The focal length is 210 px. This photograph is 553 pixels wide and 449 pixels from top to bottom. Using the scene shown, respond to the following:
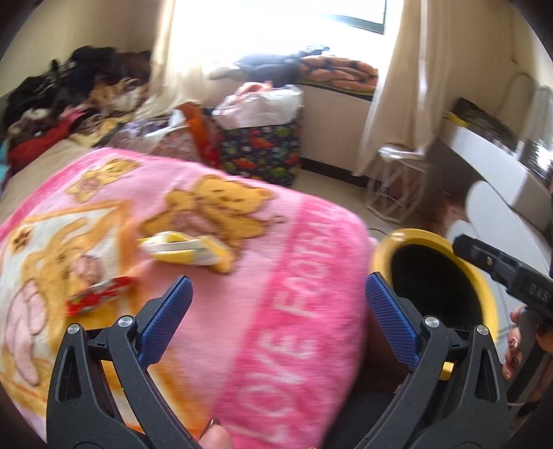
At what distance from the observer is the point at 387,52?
79.8cm

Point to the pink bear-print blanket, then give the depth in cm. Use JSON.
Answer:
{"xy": [276, 241], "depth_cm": 31.3}

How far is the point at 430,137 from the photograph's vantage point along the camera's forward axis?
90.0 centimetres

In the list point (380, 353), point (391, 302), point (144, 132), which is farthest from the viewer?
point (144, 132)

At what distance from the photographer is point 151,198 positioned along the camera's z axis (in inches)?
13.60

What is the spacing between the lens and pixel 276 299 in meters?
0.24

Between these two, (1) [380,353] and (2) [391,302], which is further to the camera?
(1) [380,353]

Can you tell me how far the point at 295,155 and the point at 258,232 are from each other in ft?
3.40

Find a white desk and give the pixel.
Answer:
[490, 162]

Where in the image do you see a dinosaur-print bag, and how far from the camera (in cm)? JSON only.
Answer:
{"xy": [259, 152], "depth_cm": 113.8}

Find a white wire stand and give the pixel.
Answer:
[394,186]

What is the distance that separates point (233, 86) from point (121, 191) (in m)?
1.40

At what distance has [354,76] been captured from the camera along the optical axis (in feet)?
3.56

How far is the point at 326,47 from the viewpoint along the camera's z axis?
1132 millimetres

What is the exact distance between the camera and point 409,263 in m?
0.34

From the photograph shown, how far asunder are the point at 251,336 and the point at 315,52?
65.14 inches

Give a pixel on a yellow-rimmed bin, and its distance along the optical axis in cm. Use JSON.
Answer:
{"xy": [435, 241], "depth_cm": 31.8}

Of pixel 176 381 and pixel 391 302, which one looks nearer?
pixel 391 302

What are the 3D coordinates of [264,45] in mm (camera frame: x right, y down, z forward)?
(-99, -1440, 1322)

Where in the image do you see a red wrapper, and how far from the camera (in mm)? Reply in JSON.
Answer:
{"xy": [100, 296], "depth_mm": 167}

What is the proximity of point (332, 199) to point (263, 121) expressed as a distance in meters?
0.66

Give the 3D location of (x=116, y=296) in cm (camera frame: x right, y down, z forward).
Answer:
(-18.5, 8.9, 18.3)

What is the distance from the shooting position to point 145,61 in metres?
1.15
